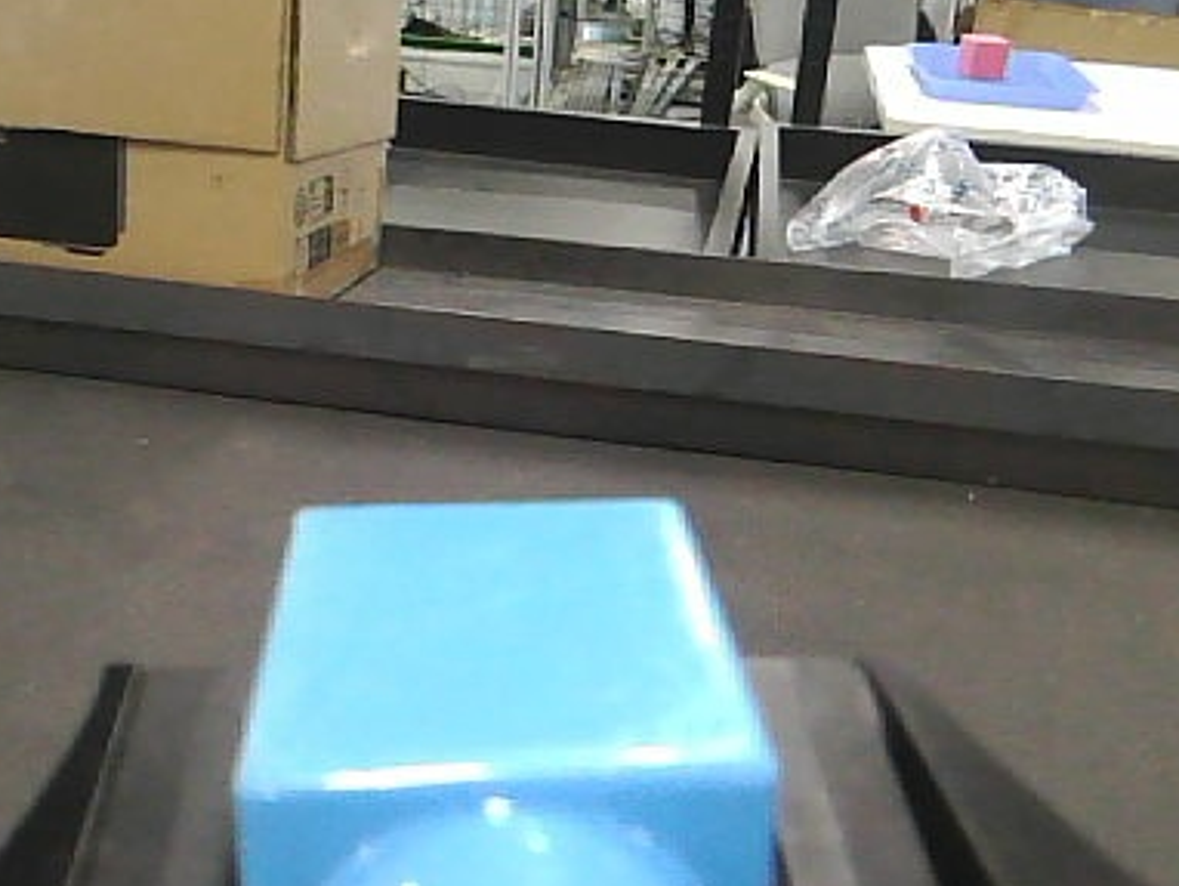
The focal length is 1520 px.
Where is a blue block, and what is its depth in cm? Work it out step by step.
Pixel: (504, 788)
Edge pixels: (239, 829), (773, 825)
Apparent size = sqrt((773 - 239)^2 + (829 - 825)^2) = 534 px
Physical size ≈ 2.9 cm
Distance = focal length * physical size / apparent size = 1520 * 2.9 / 534 = 8.3 cm
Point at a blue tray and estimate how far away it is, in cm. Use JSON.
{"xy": [1044, 78], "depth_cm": 208.3}
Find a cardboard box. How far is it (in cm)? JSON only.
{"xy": [4, 87], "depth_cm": 95.6}
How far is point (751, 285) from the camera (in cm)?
116.0
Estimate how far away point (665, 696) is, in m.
0.090
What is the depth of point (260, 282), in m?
0.972
